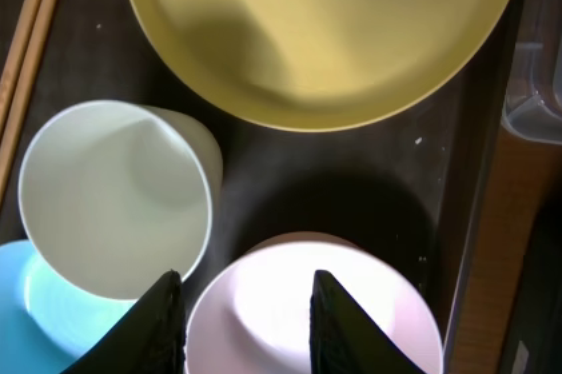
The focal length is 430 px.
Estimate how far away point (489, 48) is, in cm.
21.4
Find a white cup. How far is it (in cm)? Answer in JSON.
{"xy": [119, 186], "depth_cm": 23.0}
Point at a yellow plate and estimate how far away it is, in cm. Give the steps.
Position in the image: (315, 14)
Edge pixels: (140, 22), (495, 22)
Size in pixels = 495 - 140 = 355 px
Actual size ≈ 16.9 cm
Depth = focal length * actual size / size in pixels = 430 * 16.9 / 355 = 20.5 cm
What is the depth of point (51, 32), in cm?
23.9
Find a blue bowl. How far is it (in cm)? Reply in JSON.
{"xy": [24, 321], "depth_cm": 26.2}
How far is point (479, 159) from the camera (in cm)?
22.4
